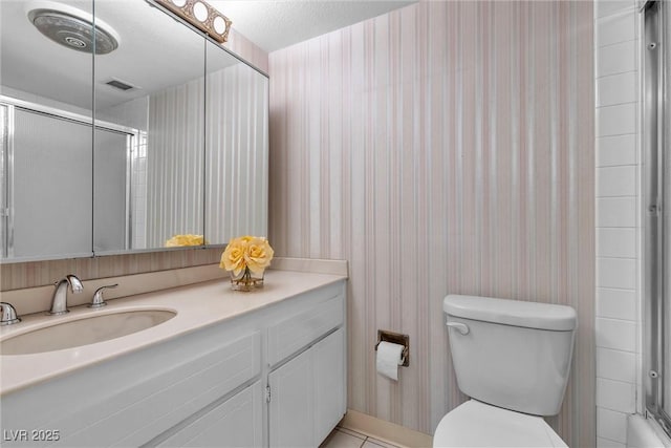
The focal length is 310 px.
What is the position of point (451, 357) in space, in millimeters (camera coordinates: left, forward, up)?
(-541, 1445, -622)

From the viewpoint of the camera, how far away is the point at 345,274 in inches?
67.4

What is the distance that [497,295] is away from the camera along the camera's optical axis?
138cm

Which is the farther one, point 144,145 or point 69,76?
point 144,145

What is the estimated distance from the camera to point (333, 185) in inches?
69.4

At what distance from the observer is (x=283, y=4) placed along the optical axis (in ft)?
5.08

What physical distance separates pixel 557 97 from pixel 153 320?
1804 mm

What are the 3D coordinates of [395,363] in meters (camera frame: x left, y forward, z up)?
(-0.29, 1.49, -0.67)

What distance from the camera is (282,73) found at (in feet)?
6.41

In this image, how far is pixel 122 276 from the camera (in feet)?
4.07

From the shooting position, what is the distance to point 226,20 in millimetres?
1546

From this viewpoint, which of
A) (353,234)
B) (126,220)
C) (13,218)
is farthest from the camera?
(353,234)

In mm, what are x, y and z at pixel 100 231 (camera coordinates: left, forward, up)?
(836, 1099, -26)

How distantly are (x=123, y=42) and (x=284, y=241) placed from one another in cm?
120

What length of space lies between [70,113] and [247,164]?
0.80m

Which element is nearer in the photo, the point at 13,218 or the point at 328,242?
the point at 13,218

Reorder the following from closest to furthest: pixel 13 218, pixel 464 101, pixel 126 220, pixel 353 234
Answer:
pixel 13 218 → pixel 126 220 → pixel 464 101 → pixel 353 234

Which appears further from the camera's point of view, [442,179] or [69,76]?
[442,179]

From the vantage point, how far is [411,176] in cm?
156

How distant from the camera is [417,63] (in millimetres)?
1552

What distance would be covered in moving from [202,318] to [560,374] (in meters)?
1.27

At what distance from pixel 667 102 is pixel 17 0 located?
2095 millimetres

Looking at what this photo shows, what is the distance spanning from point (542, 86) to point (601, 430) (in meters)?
1.40
